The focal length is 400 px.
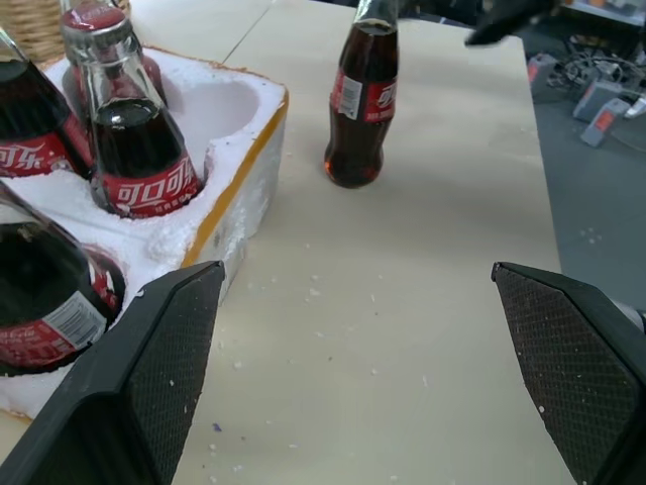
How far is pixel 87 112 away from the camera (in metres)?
0.190

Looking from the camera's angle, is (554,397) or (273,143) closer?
(554,397)

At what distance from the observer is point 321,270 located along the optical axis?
0.310m

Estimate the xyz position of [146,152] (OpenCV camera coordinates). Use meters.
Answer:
(-0.089, -0.047, 0.201)

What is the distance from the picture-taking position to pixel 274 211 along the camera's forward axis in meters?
0.345

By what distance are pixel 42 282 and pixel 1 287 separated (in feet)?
0.044

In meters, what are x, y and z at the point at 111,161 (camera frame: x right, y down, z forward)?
(-0.106, -0.042, 0.199)

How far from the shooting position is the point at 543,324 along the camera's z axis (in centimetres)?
8.0

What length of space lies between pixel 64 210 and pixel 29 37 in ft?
1.191

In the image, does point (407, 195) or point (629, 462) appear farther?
point (407, 195)

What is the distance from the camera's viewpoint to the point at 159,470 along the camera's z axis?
6.4 cm

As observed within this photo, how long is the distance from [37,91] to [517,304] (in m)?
0.254

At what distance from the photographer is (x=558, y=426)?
0.246ft

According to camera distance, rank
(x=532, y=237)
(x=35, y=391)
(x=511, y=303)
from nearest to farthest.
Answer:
(x=511, y=303) → (x=35, y=391) → (x=532, y=237)

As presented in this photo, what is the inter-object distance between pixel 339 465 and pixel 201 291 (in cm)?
18.7

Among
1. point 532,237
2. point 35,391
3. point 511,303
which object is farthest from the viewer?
point 532,237

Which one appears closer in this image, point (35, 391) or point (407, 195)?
point (35, 391)

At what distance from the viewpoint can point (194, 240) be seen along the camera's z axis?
0.202 meters

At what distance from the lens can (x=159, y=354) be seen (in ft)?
0.216

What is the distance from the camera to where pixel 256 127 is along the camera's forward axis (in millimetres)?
264

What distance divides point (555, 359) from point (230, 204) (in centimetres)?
19.8

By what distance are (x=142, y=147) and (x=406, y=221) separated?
0.224 m

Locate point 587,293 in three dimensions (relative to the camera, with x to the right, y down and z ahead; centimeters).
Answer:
(5.0, 0.9, 7.5)
